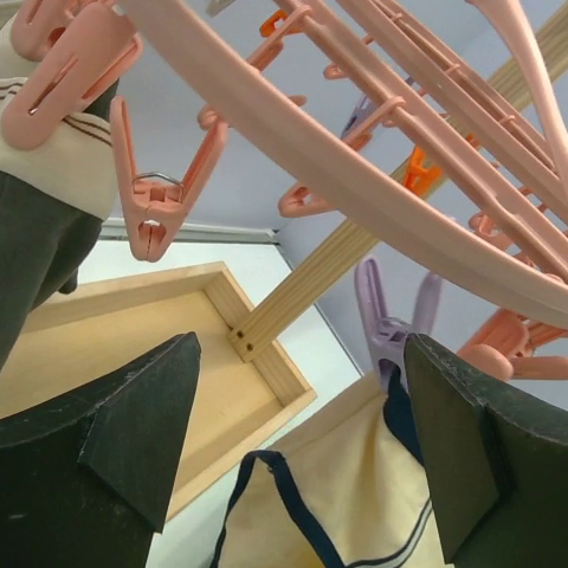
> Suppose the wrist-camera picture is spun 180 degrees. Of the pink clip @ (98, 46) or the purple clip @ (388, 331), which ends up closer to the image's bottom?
the pink clip
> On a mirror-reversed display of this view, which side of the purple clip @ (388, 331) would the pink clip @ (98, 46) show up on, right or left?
right
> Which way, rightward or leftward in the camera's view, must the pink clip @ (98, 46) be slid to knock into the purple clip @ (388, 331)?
rightward
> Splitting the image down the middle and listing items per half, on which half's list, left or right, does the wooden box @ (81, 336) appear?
left
